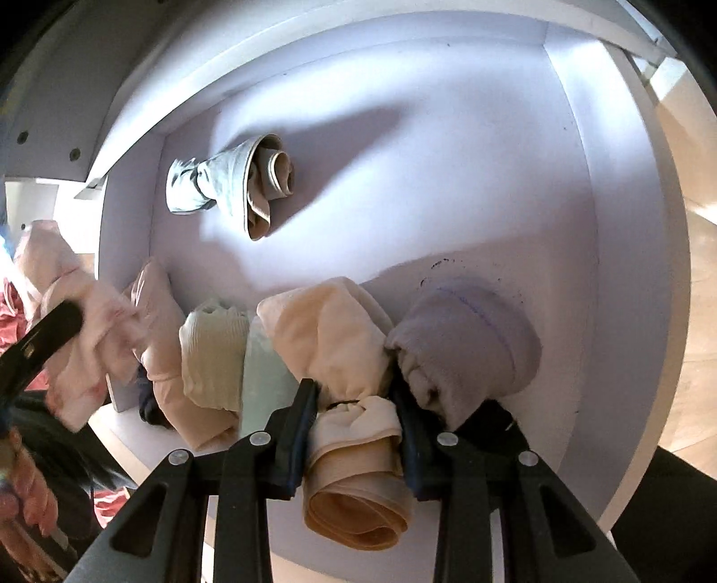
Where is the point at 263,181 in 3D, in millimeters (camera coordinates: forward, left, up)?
(156, 57, 81)

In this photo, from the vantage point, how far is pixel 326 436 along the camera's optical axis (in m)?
0.085

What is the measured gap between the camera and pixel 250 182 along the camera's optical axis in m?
0.151

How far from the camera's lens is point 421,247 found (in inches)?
5.97

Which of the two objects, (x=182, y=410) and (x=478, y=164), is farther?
(x=182, y=410)

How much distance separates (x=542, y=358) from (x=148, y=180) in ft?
1.345

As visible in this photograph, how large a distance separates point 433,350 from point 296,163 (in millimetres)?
156

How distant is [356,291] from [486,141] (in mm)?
121

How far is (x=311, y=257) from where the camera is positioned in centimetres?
17.7

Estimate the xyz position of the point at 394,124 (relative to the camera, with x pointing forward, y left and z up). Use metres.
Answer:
(0.148, -0.027, 0.119)

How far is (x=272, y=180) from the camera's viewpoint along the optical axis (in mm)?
153

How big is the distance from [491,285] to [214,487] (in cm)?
15.6

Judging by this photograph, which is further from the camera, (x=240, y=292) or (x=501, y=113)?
(x=240, y=292)

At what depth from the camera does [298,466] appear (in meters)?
0.075

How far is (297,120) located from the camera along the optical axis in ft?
0.563

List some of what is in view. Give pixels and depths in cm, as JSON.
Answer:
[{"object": "shelf floor", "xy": [448, 202], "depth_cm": 14.3}]

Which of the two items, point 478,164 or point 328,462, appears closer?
point 328,462

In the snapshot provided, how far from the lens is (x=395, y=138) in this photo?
149 millimetres
